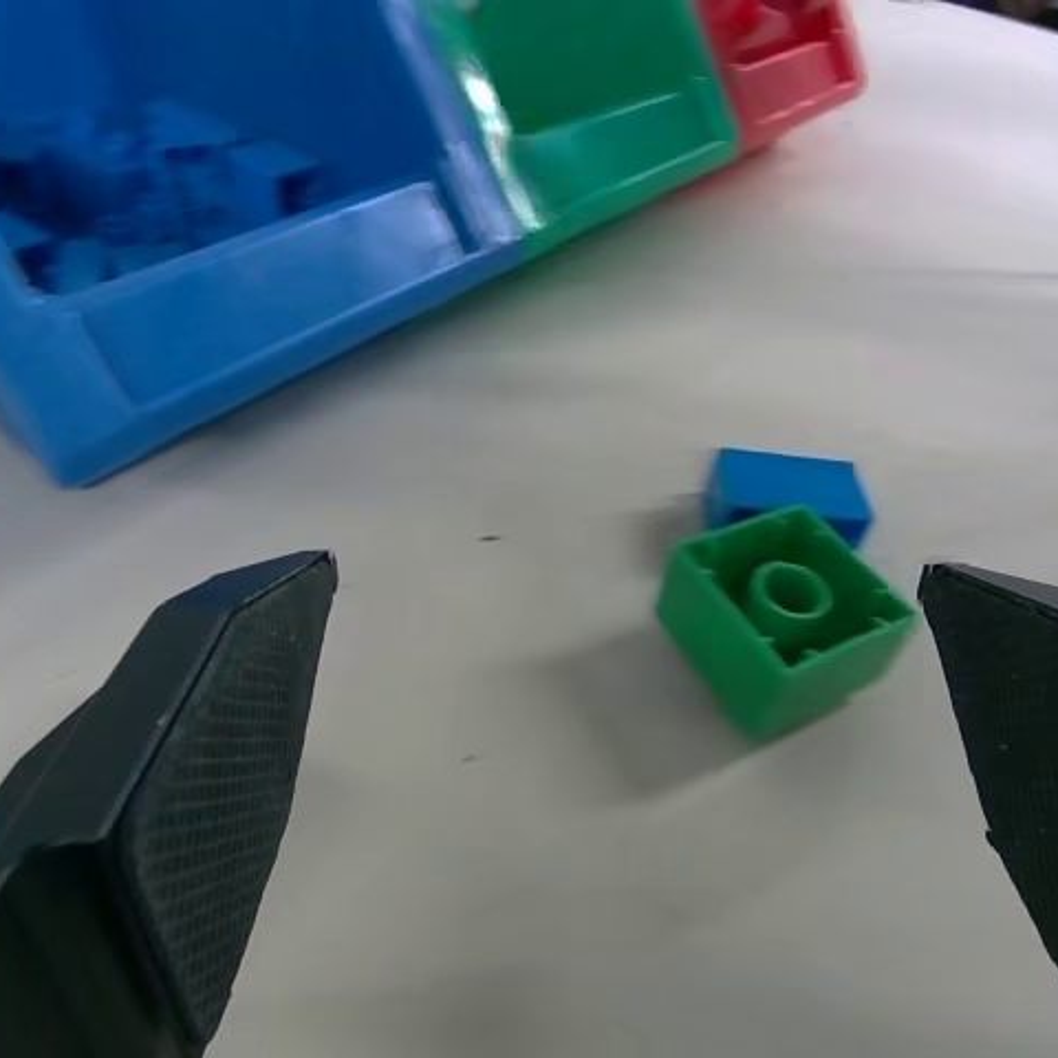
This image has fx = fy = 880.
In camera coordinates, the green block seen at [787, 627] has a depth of 14.4 centimetres.
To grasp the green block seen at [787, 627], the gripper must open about 3.4 centimetres.
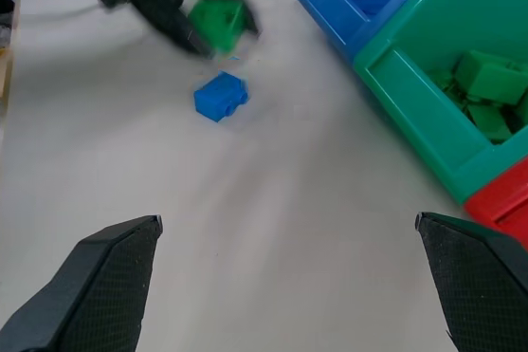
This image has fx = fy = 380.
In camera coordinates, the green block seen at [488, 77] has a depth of 24.1 centimetres.
